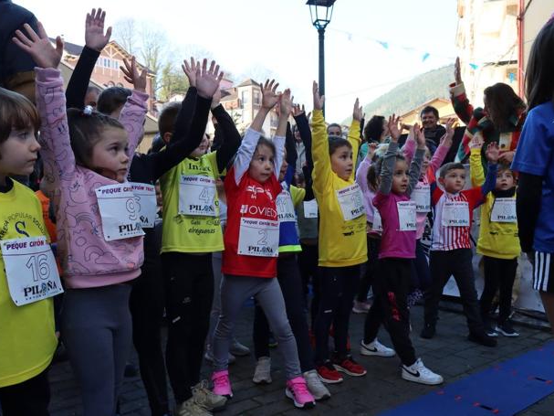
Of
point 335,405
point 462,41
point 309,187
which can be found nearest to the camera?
point 335,405

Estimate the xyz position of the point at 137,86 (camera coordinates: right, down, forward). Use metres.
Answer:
(-0.75, -0.65, 2.77)

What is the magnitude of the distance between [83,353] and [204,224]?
44.7 inches

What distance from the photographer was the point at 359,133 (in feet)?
14.0

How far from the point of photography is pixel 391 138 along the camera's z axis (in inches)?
166

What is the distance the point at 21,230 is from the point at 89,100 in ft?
10.2

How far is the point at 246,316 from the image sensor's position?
584 centimetres

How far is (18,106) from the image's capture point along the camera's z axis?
6.40 ft

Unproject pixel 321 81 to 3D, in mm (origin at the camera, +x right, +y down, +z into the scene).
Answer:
(696, -1958, 7984)

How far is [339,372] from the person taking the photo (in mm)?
3969

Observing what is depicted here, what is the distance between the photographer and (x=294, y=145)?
4.44m

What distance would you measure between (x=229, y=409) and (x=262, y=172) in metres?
1.56

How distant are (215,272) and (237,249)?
38.0 inches

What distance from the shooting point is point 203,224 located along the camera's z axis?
3.12 metres

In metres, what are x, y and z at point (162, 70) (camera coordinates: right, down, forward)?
(-9.04, -10.85, 40.87)

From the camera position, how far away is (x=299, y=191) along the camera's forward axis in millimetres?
4506

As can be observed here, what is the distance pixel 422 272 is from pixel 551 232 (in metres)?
2.60

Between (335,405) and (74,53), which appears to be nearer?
(335,405)

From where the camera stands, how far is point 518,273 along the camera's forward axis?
5.82 metres

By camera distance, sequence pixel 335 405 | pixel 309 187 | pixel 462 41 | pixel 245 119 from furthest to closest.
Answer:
pixel 245 119
pixel 462 41
pixel 309 187
pixel 335 405

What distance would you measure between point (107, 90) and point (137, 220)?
3.44 feet

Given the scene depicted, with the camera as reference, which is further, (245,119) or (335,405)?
(245,119)

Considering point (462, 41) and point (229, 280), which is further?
point (462, 41)
